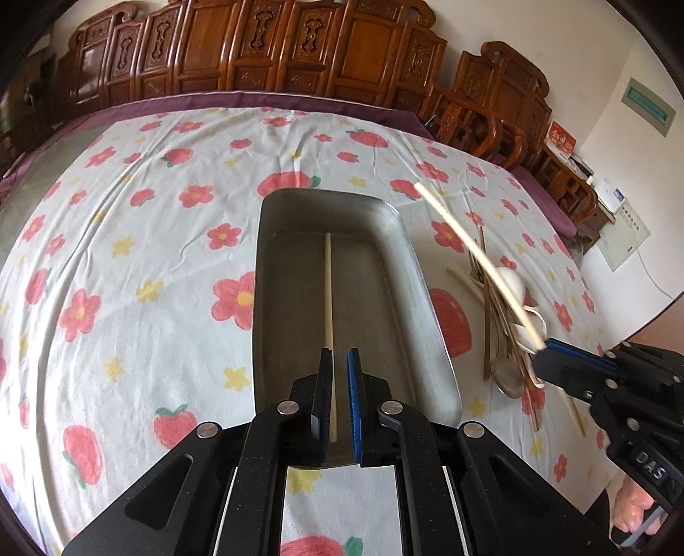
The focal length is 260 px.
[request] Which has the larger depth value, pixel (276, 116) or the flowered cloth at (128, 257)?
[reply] pixel (276, 116)
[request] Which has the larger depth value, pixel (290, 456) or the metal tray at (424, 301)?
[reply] the metal tray at (424, 301)
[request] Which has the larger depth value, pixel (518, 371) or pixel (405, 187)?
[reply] pixel (405, 187)
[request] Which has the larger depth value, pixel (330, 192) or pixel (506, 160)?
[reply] pixel (506, 160)
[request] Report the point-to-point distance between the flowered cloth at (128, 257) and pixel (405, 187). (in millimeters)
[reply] approx. 372 millimeters
